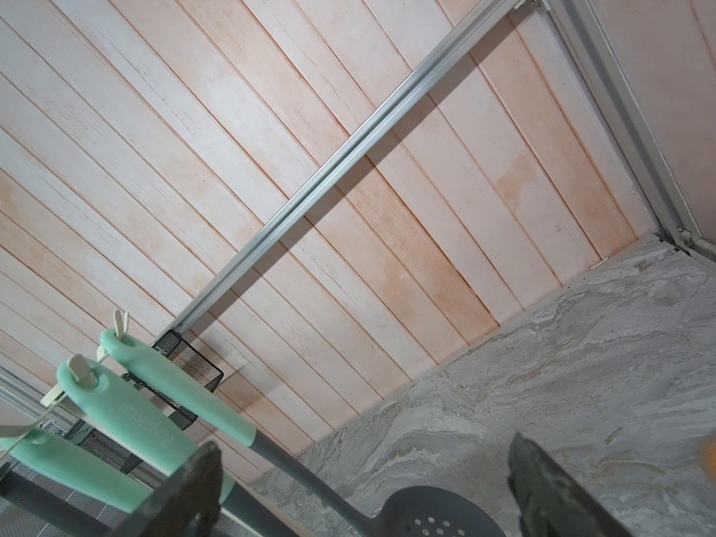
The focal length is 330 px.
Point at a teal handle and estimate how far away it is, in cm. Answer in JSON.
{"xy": [135, 355], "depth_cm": 19.6}
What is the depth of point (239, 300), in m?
0.662
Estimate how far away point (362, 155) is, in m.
0.485
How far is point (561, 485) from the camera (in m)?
0.076
